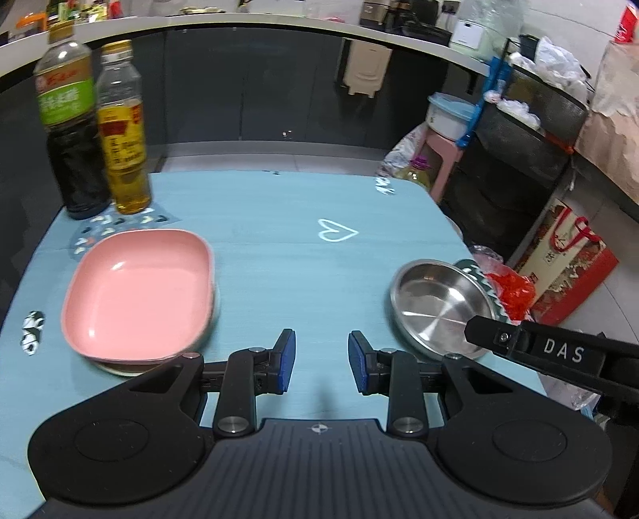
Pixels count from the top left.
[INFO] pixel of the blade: not visible
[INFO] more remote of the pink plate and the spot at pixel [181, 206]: the spot at pixel [181, 206]
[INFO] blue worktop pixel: [278, 255]
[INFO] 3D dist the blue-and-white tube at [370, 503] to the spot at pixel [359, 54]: not visible
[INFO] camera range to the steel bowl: 0.295m
